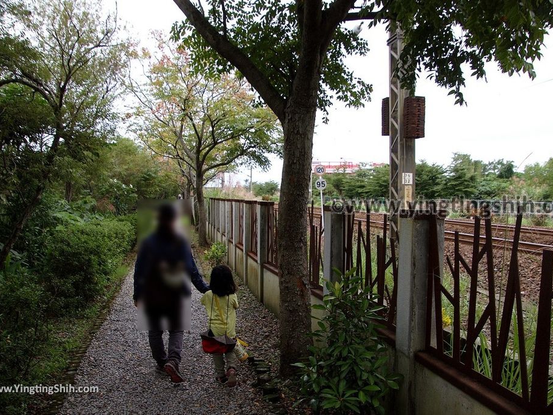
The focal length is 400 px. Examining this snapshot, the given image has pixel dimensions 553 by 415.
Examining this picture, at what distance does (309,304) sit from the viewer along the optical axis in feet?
13.4

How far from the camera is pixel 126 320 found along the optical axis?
21.5 feet

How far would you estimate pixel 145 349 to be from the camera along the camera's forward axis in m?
5.27

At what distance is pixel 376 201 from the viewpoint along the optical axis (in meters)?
18.7

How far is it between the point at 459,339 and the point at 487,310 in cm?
36

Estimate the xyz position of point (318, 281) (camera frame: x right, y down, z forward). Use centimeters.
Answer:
(53, 92, 507)

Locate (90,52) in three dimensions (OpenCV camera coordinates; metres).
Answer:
(-3.48, -2.91, 7.59)

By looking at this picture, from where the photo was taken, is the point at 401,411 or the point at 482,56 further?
the point at 482,56

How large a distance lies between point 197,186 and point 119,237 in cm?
781

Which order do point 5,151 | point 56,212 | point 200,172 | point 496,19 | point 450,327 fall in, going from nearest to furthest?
point 496,19 < point 450,327 < point 5,151 < point 56,212 < point 200,172

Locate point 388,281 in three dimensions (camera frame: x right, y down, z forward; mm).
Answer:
(1259, 829, 4547)

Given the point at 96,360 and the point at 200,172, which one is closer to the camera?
the point at 96,360

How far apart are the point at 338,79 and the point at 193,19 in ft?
7.03

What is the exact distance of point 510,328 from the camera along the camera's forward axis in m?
3.19

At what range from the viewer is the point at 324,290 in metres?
4.52

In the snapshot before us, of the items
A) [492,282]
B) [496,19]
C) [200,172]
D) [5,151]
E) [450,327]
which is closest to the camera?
[492,282]

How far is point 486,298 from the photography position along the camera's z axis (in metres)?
5.39

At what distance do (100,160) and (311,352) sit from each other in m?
6.59

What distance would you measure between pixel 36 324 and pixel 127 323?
8.79 ft

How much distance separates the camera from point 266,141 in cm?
1617

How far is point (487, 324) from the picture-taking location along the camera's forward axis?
412cm

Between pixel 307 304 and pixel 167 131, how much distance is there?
662 inches

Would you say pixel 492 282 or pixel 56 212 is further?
pixel 56 212
